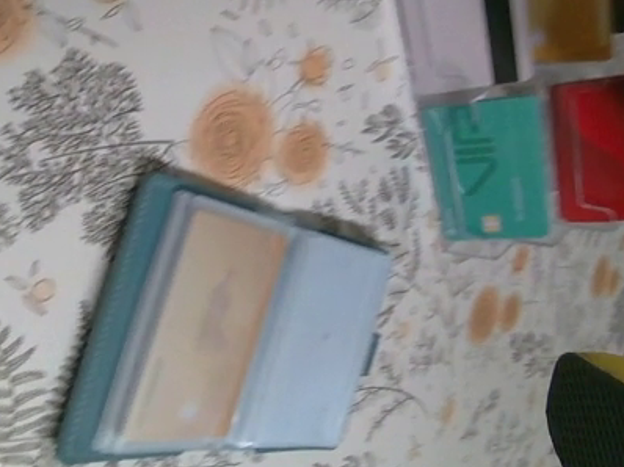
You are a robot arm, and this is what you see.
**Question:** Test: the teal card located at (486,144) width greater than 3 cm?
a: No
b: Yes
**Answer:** b

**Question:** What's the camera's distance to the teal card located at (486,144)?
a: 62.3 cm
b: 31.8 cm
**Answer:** b

